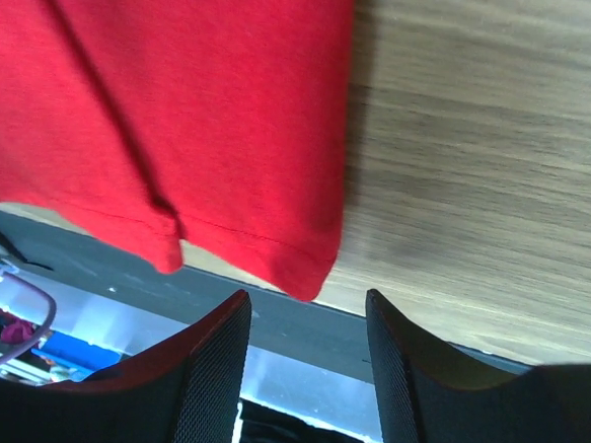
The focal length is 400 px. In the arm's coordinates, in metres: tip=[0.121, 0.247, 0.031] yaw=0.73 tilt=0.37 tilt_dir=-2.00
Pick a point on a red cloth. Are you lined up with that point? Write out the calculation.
Red cloth: pixel (162, 122)
Spot straight below the gripper: (313, 277)
Offset right in the picture ≈ -0.048 m
Offset up in the picture ≈ 0.058 m
Picture right, in the arm's axes = (cos(yaw), sin(yaw)) = (cos(0.73), sin(0.73)) = (0.745, 0.667)
Picture up, in the arm's axes = (-sin(yaw), cos(yaw)) = (-0.667, 0.745)
Move = offset right * picture right + offset up * picture up = -0.048 * (0.745, 0.667) + 0.058 * (-0.667, 0.745) = (-0.074, 0.011) m
New position = tip + move = (0.121, 0.247) + (-0.074, 0.011) = (0.047, 0.258) m
Length of the move = sqrt((-0.074)^2 + 0.011^2) = 0.075 m
Lined up (within 0.02 m)? 0.075 >= 0.02, so no
